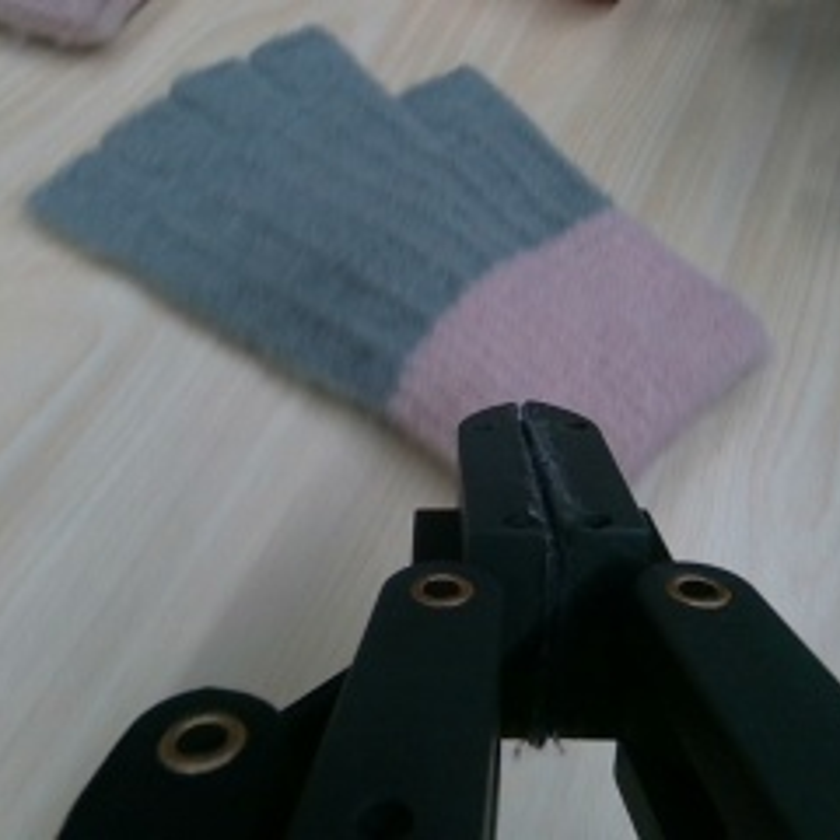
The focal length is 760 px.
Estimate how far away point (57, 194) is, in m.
0.181
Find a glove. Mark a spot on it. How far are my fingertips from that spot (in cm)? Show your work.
Where the fingertips would meet: pixel (519, 470), depth ≈ 11.4 cm
Glove: pixel (414, 299), depth ≈ 18.3 cm
Ahead = object depth − fingertip depth = 18.3 − 11.4 = 6.9 cm
Right of the fingertips ≈ -1.9 cm
Down from the fingertips ≈ -3.7 cm
Distance = √(ahead² + right² + down²) = √(6.9² + (-1.9)² + (-3.7)²) = 8.1 cm
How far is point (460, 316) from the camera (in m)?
0.182
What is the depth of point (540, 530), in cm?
8.0
